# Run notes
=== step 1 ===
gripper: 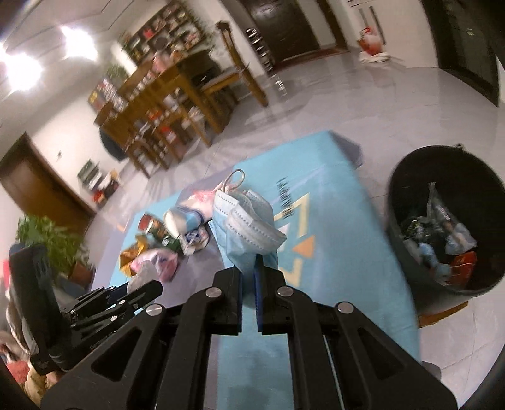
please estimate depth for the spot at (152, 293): The picture puts the spot at (152, 293) at a depth of 6.2 inches.
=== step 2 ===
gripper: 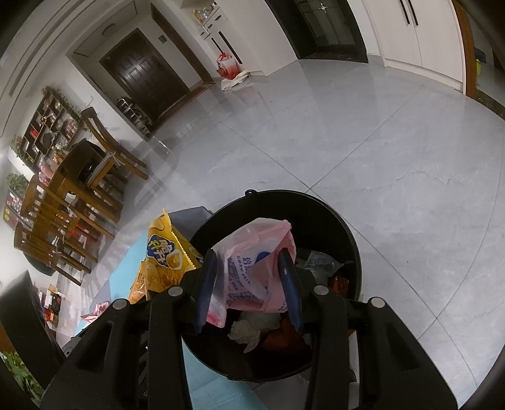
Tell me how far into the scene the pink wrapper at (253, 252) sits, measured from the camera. The picture puts the pink wrapper at (253, 252) at a depth of 4.5 inches.
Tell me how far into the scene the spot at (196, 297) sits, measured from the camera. The estimated depth of the spot at (196, 297) from the camera is 2.9 inches.
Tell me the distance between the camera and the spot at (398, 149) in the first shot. The camera is separated from the spot at (398, 149) in the first shot by 24.7 inches.
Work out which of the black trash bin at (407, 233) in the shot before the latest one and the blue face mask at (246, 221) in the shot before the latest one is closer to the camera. Out of the black trash bin at (407, 233) in the shot before the latest one and the blue face mask at (246, 221) in the shot before the latest one, closest to the camera is the blue face mask.
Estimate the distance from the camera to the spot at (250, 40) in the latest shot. Along the camera's viewing axis, the spot at (250, 40) in the latest shot is 54.7 inches out.
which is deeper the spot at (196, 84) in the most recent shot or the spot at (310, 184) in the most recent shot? Between the spot at (196, 84) in the most recent shot and the spot at (310, 184) in the most recent shot, the object deeper in the scene is the spot at (196, 84) in the most recent shot.
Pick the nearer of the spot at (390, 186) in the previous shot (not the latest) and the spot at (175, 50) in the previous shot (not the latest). Of the spot at (390, 186) in the previous shot (not the latest) and the spot at (175, 50) in the previous shot (not the latest), the one in front from the camera's view is the spot at (390, 186) in the previous shot (not the latest).
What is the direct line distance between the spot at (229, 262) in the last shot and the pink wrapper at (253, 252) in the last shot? The distance of the spot at (229, 262) in the last shot from the pink wrapper at (253, 252) in the last shot is about 0.6 inches.
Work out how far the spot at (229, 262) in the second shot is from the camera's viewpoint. The spot at (229, 262) in the second shot sits 4.4 inches from the camera.
